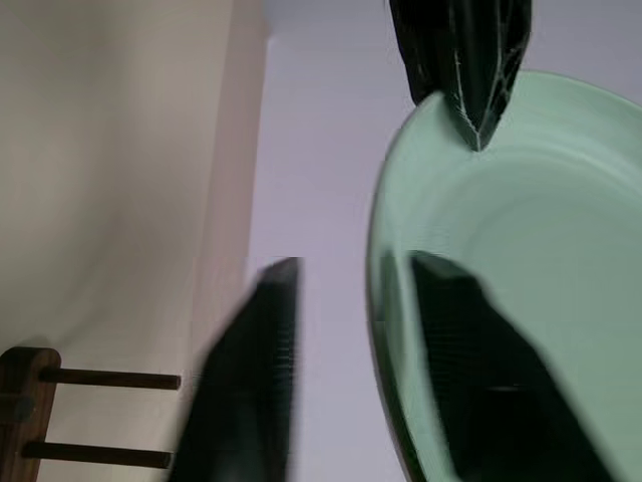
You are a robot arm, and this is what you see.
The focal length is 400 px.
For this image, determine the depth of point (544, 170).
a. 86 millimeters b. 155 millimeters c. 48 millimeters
b
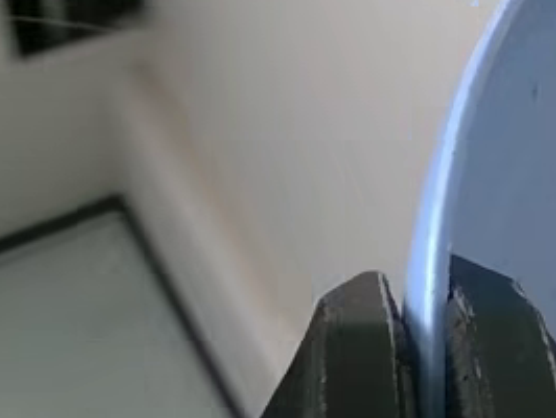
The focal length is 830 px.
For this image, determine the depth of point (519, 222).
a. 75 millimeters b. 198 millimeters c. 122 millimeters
c
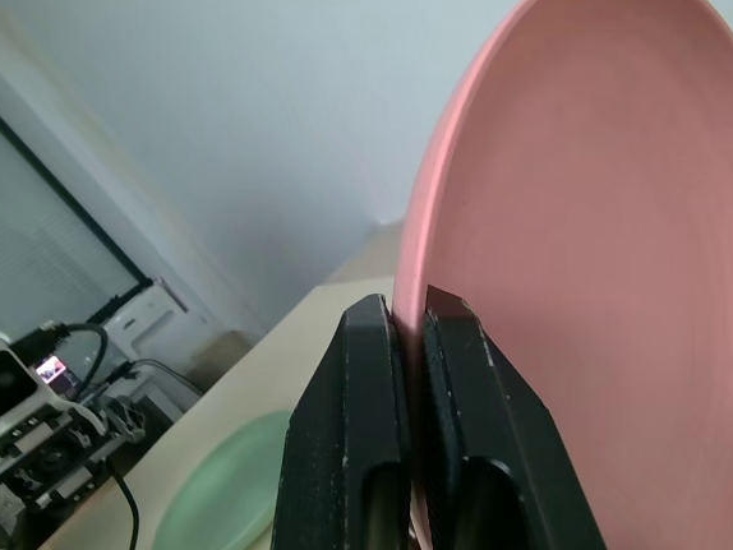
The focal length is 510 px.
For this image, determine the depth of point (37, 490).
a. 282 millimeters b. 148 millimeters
a
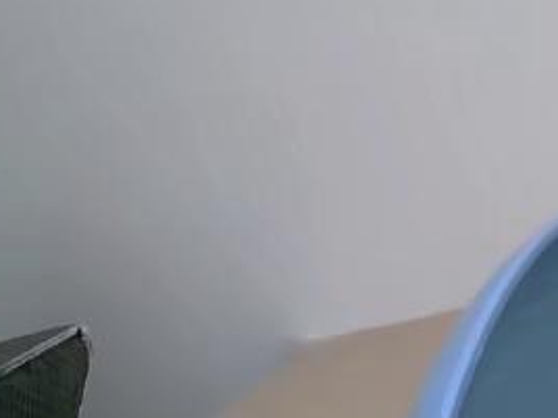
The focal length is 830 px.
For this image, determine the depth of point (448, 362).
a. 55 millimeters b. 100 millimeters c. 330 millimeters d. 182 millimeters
b
